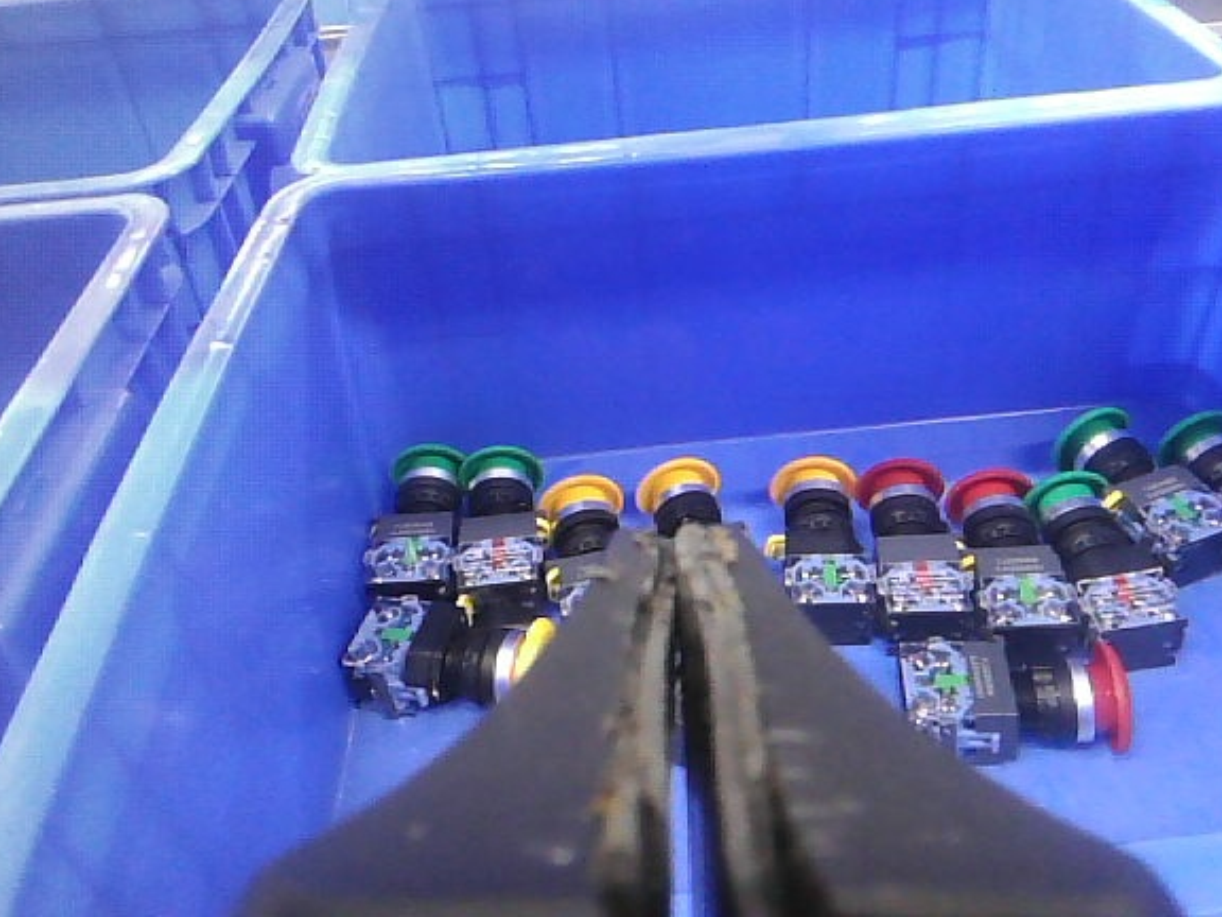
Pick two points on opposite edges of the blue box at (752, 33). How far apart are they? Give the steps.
Real size ≈ 43.0 cm
Endpoints: (332, 68), (1161, 0)
Apparent size = sqrt((1161 - 332)^2 + (68 - 0)^2) = 832 px
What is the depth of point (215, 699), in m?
0.293
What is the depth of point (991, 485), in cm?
45.1
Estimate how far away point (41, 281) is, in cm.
43.3
